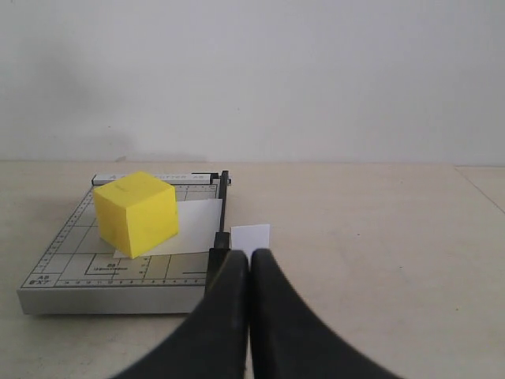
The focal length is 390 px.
Query: To keep a napkin apart from the cube at (136,205), which side of the photo, left or right, should it be placed on? Format: JSON
Result: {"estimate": "right"}
Query: To get the cube at (136,205) more centred, should the arm rotate the camera a bit left? Format: JSON
Result: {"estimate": "yes"}
